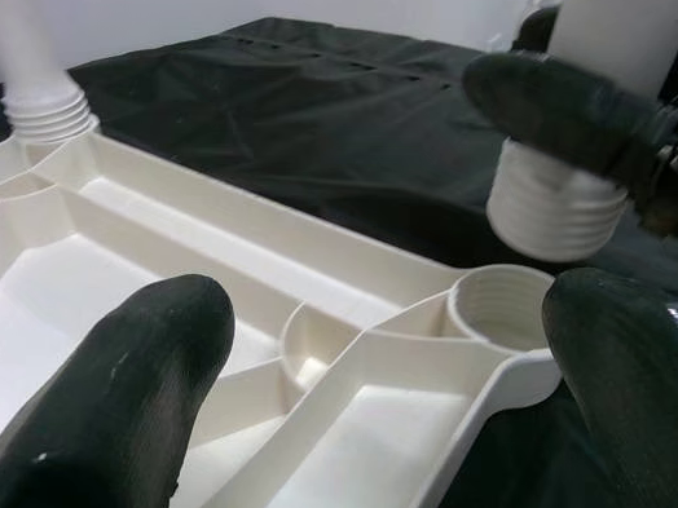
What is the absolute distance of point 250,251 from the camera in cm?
27.6

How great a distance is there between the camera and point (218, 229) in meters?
0.29

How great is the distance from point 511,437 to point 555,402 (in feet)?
0.08

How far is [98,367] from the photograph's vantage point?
0.205ft

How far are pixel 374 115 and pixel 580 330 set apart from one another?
1.157ft

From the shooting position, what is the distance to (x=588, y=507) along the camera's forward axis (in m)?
0.16

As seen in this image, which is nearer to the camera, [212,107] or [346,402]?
[346,402]

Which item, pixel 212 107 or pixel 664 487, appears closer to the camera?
pixel 664 487

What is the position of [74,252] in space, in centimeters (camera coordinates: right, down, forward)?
(-13.9, -0.1, 27.4)

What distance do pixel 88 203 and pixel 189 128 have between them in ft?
0.49

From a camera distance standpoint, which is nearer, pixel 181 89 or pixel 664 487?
pixel 664 487

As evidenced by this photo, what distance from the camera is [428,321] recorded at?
0.20 m

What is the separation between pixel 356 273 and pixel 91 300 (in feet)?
0.41

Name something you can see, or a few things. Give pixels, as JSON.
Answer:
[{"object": "socket", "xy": [500, 304]}]

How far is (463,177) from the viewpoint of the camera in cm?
32.5

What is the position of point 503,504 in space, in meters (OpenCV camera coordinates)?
(0.051, 0.078, 0.160)

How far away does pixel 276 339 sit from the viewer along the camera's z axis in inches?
8.46

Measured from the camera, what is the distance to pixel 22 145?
0.33 meters
